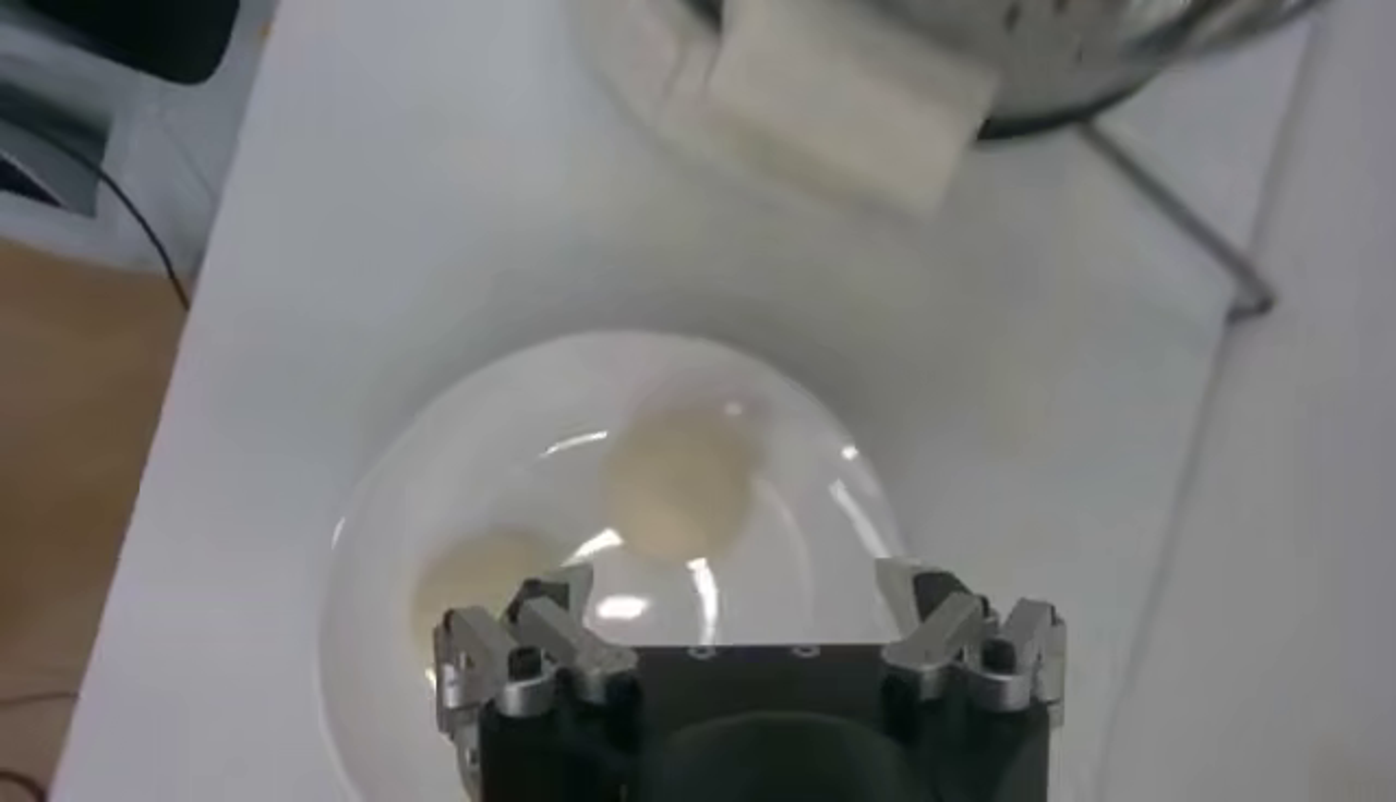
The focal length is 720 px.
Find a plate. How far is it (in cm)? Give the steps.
Location: (483, 482)
Edges: (322, 638), (848, 440)
Size in pixels = √((848 − 322)² + (638 − 440)²) = 562 px
Real size ≈ 29.5 cm
Distance from the camera = focal length × real size ÷ size in pixels = 720 × 29.5 ÷ 562 = 37.8 cm
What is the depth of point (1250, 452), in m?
0.45
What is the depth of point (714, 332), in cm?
40.7
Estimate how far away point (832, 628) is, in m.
0.43
